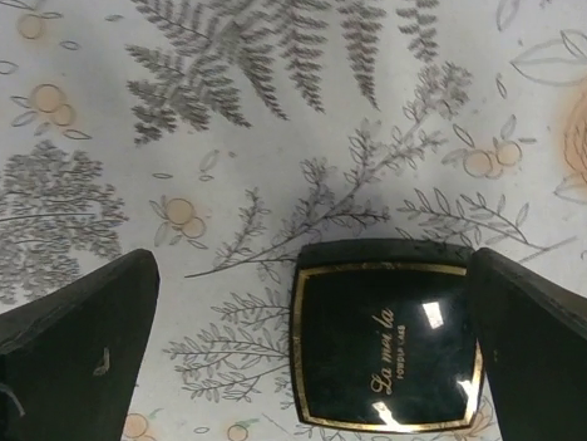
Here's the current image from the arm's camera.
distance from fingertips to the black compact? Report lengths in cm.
5.1cm

